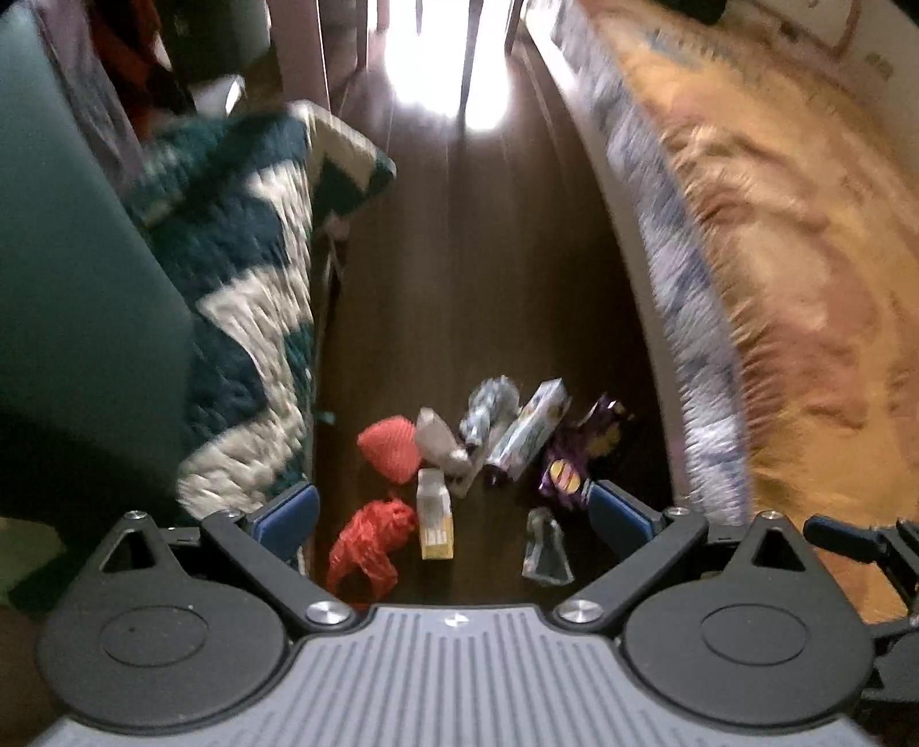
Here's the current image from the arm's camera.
Please estimate how far the long printed box located at column 532, row 437 lies from the coral wad located at column 390, row 454. (in cm)
~21.6cm
Please estimate how far the purple chip bag located at column 575, row 460 lies from the white bottle located at column 439, row 446. (in cm)
~22.3cm
Please estimate how far the bed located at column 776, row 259 lies from the small yellow carton located at column 434, row 515. (in cm)
~56.5cm
I need the width of the white bottle. (in cm)
~5.5cm
